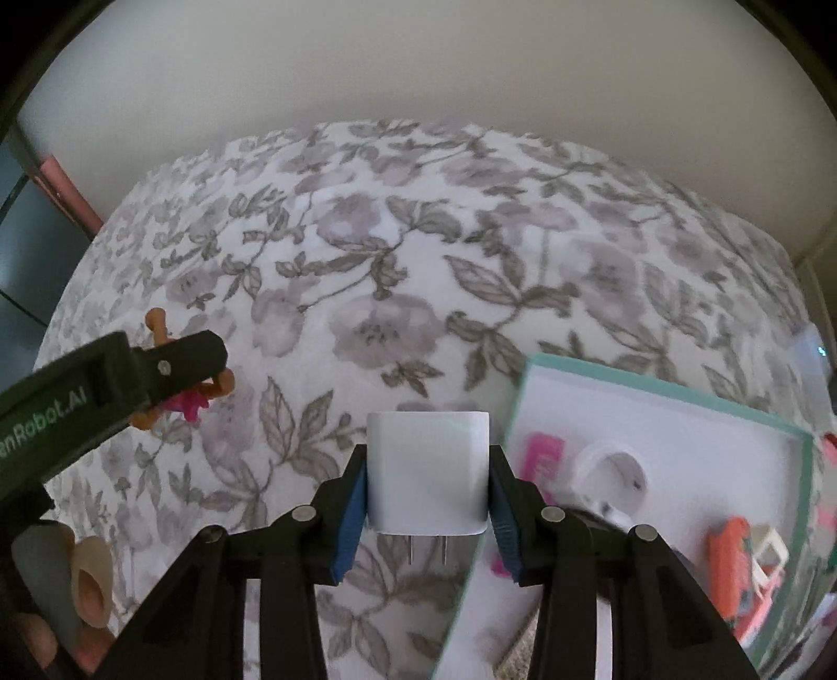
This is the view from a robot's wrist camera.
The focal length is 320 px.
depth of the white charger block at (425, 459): 4.0 inches
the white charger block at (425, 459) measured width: 1.6 inches
